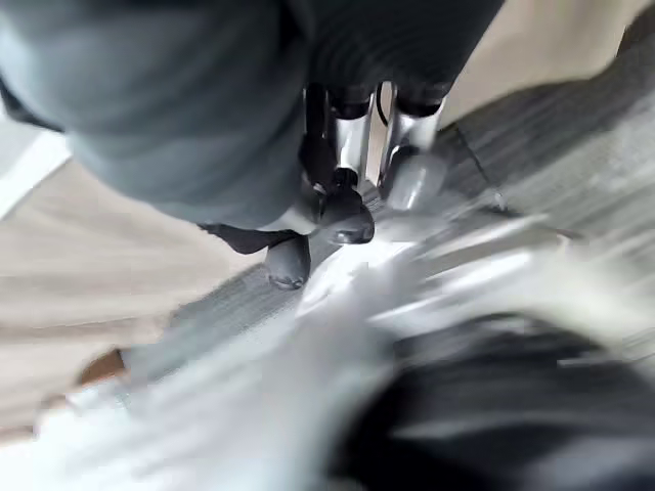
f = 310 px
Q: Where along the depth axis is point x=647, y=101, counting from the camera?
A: approx. 43.3 centimeters
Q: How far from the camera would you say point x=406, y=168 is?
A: approx. 9.9 centimeters
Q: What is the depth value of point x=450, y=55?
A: approx. 7.0 centimeters
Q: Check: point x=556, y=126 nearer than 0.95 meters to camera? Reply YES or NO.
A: YES
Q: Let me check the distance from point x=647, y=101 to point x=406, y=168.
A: approx. 59.2 centimeters
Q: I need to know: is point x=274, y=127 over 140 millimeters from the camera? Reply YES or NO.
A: NO
